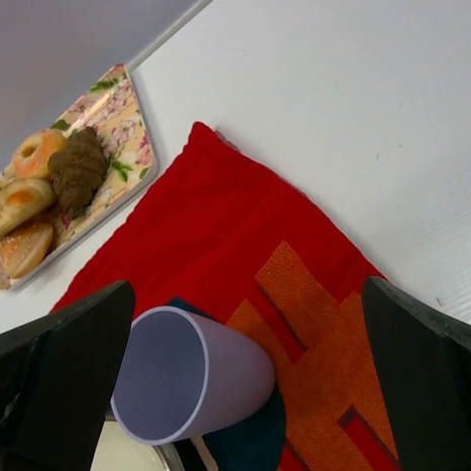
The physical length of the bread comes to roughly 0.074m.
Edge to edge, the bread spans 0.050m.
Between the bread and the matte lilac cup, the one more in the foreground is the matte lilac cup.
